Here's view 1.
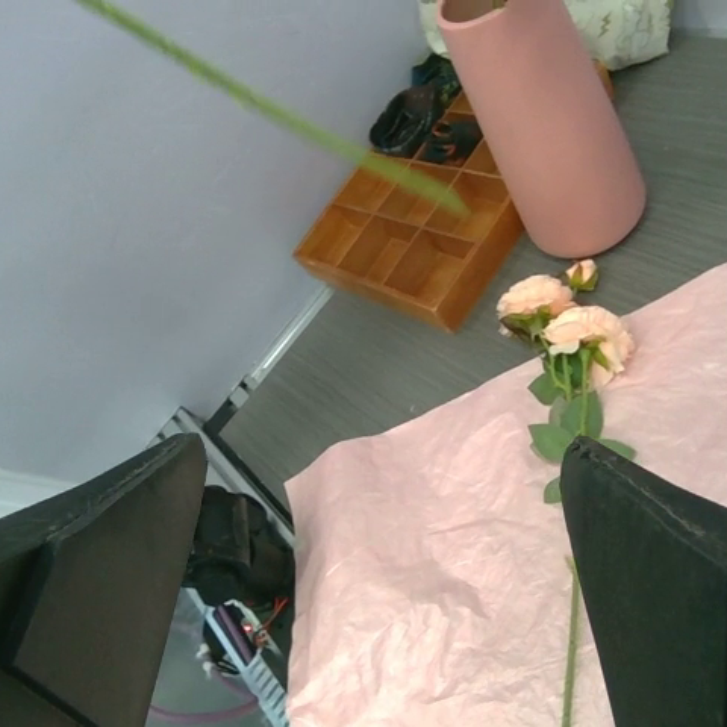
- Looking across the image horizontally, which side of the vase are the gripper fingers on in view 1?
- left
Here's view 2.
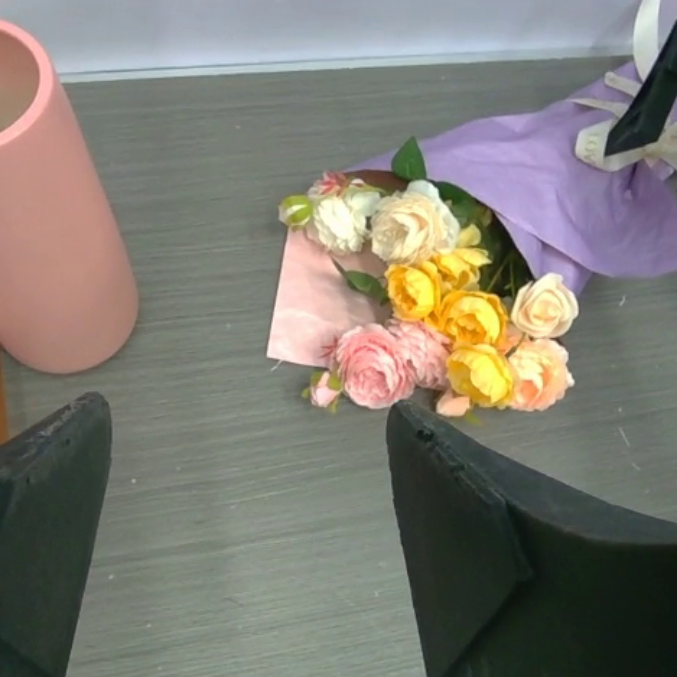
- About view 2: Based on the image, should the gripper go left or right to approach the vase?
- left
